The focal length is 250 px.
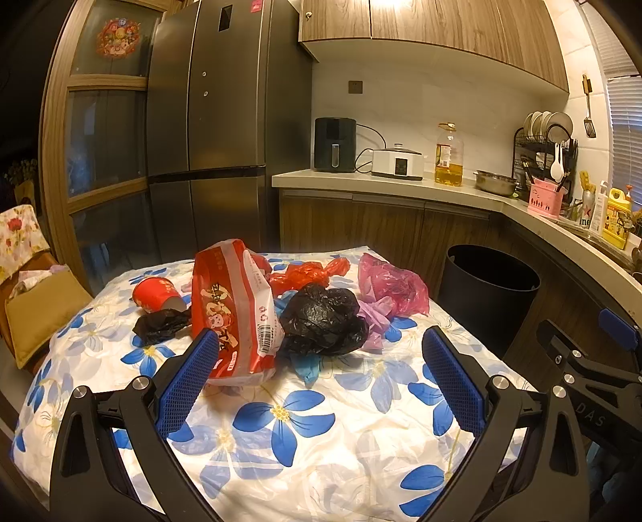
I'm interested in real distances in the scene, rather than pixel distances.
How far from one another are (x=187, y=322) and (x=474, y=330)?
48.8 centimetres

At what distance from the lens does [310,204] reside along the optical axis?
3.387ft

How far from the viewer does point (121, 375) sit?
0.217 m

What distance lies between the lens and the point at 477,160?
1.205 metres

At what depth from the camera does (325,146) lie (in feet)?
3.862

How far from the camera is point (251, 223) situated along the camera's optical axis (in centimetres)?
99.2

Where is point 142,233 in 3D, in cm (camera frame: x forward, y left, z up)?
(116.3, 102.4, 17.4)

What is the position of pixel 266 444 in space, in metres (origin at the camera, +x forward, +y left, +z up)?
(0.192, 0.052, -0.178)

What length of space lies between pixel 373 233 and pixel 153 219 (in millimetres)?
1178

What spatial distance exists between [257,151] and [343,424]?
0.915m

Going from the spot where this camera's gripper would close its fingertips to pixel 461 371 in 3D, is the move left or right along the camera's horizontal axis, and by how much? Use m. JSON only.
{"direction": "right", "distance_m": 0.052}

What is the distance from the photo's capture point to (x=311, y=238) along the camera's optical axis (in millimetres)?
1095

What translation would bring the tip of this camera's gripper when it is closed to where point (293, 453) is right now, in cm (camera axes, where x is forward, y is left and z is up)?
(5.8, 2.5, -14.9)

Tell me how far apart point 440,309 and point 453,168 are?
0.996m

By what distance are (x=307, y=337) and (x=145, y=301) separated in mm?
267

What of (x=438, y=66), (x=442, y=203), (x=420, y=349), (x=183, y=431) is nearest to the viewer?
(x=183, y=431)

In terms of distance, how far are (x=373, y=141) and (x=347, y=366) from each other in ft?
4.509

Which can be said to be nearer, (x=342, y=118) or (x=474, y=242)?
(x=474, y=242)

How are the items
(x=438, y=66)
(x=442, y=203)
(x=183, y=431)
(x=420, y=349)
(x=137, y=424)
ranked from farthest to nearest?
(x=438, y=66) → (x=442, y=203) → (x=420, y=349) → (x=183, y=431) → (x=137, y=424)

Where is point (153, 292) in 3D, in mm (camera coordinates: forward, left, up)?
(324, 260, -46)

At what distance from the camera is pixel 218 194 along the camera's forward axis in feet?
3.173

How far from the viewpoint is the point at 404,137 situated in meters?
1.282

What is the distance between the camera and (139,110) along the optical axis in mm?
921

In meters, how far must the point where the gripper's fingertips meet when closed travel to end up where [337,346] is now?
0.168

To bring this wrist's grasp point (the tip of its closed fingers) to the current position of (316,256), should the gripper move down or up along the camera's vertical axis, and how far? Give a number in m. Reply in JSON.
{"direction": "up", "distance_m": 0.052}

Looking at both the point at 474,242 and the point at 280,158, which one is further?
the point at 280,158

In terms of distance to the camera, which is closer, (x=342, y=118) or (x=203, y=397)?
(x=203, y=397)
